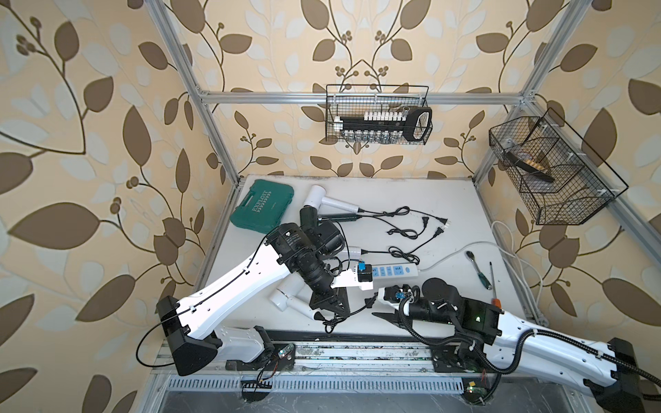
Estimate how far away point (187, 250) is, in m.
0.910
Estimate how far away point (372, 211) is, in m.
1.092
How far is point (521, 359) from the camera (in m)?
0.487
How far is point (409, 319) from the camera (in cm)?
63.3
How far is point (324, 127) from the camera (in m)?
0.841
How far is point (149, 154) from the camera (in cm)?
73.1
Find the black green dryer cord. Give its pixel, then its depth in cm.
(407, 233), 103.2 cm
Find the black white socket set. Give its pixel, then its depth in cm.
(412, 123), 84.8 cm
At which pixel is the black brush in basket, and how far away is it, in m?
(541, 172), 0.761 m
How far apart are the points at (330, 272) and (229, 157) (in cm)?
86.2
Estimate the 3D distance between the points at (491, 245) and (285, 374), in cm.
86.6
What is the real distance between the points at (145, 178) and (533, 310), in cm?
126.1
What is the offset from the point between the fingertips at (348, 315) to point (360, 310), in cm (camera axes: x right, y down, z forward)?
2.8, -0.8, 0.7
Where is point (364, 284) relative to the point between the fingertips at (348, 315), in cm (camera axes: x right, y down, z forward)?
3.3, -9.1, -5.3
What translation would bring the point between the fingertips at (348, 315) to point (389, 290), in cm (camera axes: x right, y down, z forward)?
9.4, -6.3, -0.9
